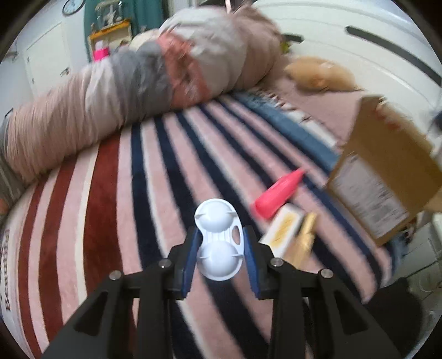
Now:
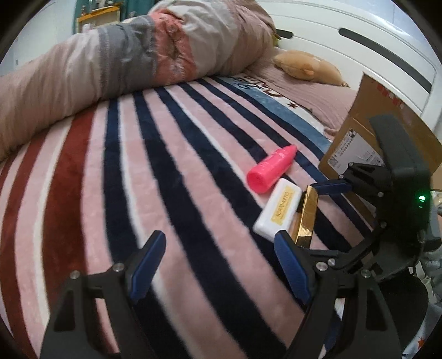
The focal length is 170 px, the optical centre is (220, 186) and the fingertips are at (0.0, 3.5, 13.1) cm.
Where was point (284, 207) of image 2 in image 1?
[283, 233]
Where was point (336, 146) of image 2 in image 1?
[339, 170]
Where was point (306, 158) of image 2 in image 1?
[311, 182]
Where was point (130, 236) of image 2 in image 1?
[159, 256]
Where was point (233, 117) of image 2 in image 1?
[247, 140]
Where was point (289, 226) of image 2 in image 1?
[285, 250]
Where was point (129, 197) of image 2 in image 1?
[157, 225]
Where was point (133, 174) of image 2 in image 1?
[158, 204]
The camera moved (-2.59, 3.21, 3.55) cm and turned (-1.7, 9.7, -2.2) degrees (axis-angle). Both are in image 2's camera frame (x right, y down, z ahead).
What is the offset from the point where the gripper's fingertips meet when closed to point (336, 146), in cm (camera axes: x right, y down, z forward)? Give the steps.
In image 1: (339, 170)
Lens distortion: large, but it mostly cancels out here
With the camera's turn undone = (339, 170) rotated by (1.7, -9.7, 2.2) degrees = (301, 170)
Parallax in x = 301 - 336 = -35 px
Pixels from centre = 301 - 220 = 81 px
Depth = (focal length * move right - pixels from centre * move ahead) / parallax = (170 * (-2.59) - 81 * 3.55) / (-35) = (-440.3 - 287.55) / (-35) = -727.85 / (-35) = 20.8 cm
Right of the camera ~ 17.7 cm
Down from the camera ~ -6.1 cm
From the fingertips = (right, down, depth) - fingertips = (17.7, -6.1, 20.8) - (0.0, 3.5, 13.1) = (17.7, -9.6, 7.7) cm
Between the fingers? no
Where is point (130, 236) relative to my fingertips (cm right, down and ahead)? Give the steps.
In image 1: (159, 256)
Lens distortion: too large to triangulate
Estimated depth ~ 14.8 cm
Right of the camera ~ -9.0 cm
Down from the camera ~ 5.0 cm
From the fingertips = (right, down, depth) - fingertips = (-9.0, 5.0, 14.8) - (0.0, 3.5, 13.1) = (-9.0, 1.5, 1.7) cm
Between the fingers? no
